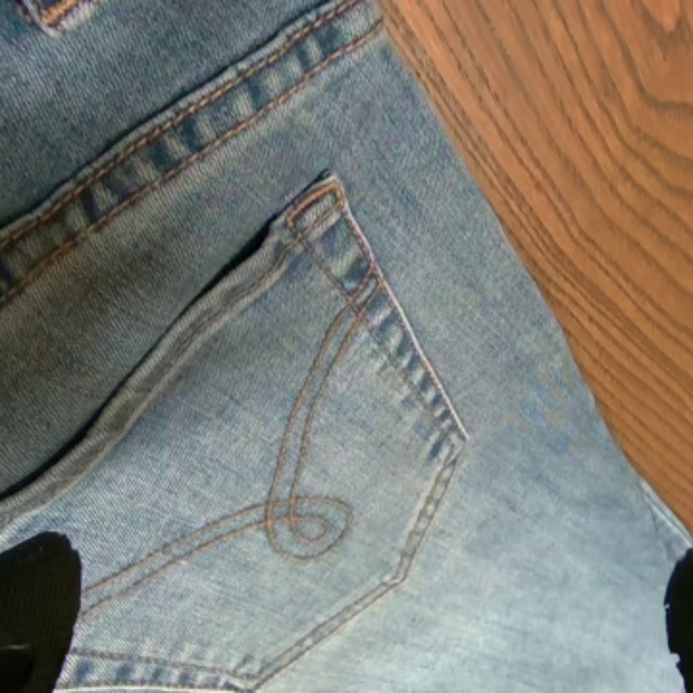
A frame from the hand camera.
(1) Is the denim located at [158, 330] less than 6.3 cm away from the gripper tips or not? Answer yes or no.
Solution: No
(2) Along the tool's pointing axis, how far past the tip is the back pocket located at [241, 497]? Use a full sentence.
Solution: In the gripper's forward direction, the gap from the tips to the back pocket located at [241, 497] measures 8.1 cm.
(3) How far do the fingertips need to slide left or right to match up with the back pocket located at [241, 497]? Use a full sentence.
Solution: To line the gripper up with the back pocket located at [241, 497], it needs to move 4.1 cm to the left.
